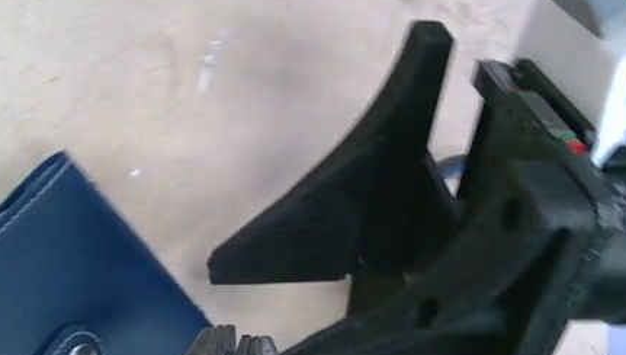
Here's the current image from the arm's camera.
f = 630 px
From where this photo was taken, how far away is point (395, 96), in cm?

21.9 cm

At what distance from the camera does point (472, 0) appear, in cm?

50.5 cm

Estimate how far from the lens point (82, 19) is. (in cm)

23.9 cm

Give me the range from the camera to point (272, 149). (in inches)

12.5 in

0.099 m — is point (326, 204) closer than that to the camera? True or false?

False

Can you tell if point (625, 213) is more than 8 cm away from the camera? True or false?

True

